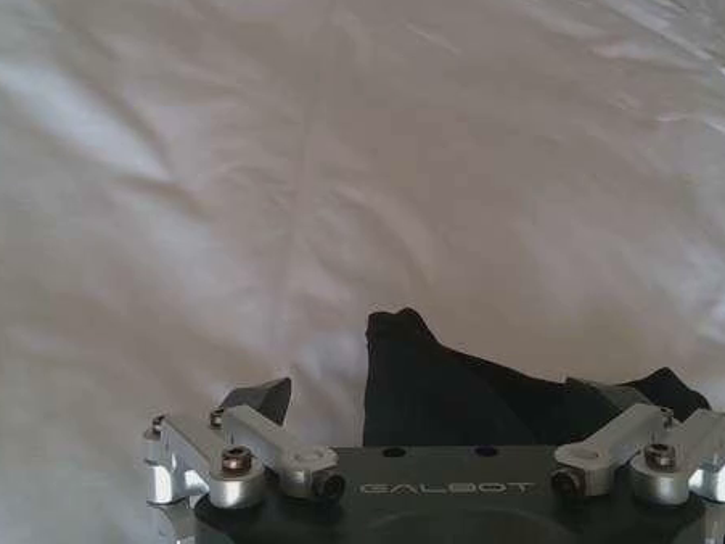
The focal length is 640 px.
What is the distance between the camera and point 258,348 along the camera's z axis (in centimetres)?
28.4

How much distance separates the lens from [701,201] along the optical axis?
0.567 metres

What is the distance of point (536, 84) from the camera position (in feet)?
2.084

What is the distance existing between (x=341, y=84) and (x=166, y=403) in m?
0.303

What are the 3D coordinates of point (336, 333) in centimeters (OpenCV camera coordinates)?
(-1.2, 2.9, 30.6)

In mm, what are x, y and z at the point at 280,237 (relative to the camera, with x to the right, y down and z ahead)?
(-43, -18, 335)

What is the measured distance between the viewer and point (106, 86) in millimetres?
383

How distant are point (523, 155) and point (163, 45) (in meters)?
0.285

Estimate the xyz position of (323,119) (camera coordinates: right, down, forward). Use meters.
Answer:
(-0.026, -0.103, 0.427)

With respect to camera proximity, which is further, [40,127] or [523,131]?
[523,131]

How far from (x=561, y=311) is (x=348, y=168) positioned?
0.523 ft

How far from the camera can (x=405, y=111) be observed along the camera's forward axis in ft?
1.585

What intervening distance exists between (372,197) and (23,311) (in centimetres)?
19.5

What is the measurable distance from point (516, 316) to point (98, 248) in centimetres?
22.7

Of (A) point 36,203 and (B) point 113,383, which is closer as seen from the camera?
(B) point 113,383

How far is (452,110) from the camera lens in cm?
51.9

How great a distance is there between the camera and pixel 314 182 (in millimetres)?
372

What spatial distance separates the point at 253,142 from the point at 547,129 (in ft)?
0.985

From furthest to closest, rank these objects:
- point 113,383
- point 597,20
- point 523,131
point 597,20, point 523,131, point 113,383

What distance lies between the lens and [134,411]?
242 millimetres

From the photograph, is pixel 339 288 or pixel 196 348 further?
pixel 339 288

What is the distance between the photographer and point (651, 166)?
0.585 m

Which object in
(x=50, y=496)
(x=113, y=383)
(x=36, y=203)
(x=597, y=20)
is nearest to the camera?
(x=50, y=496)
